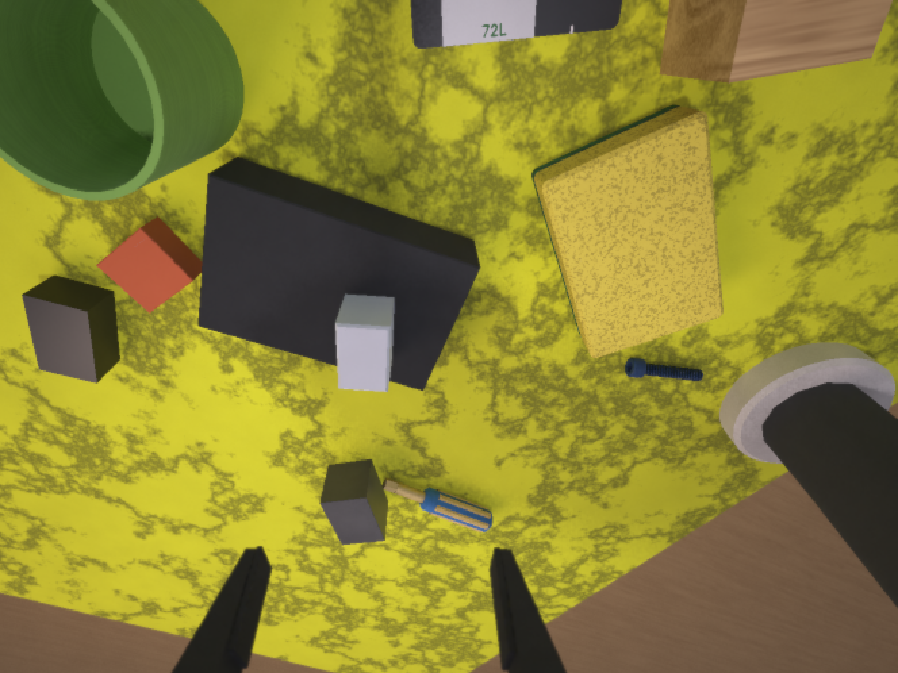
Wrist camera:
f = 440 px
Along the gripper's pointing direction, the sponge at [636, 230] lies ahead of the fingertips by 14.0 cm.
The block at [355, 502] is located 20.1 cm from the end effector's fingertips.
The sideways correction needed to align the end effector with the bolt at [660, 370] is 16.4 cm to the right.
The axial distance from the jaws to the block at [364, 342] is 9.9 cm.
